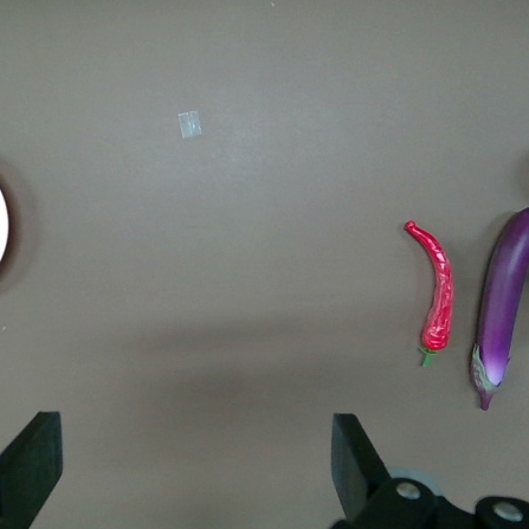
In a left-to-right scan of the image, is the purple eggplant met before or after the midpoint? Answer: after
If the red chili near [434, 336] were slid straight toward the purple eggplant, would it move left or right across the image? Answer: right
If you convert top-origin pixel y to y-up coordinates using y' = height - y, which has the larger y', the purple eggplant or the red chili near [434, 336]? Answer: the purple eggplant
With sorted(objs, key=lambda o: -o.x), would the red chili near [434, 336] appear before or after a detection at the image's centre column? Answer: before
